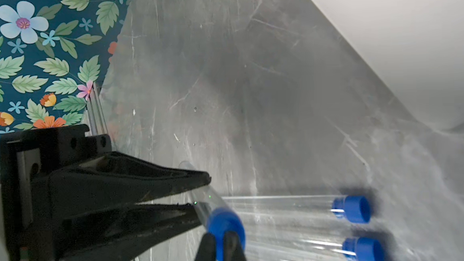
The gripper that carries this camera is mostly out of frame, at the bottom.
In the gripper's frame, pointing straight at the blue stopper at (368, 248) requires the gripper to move down.
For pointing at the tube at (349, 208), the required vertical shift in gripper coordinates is down.
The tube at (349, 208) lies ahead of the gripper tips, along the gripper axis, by 6.0 cm.
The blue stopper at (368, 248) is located 11.6 cm from the end effector's fingertips.
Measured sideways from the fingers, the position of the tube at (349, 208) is 8.6 cm right.
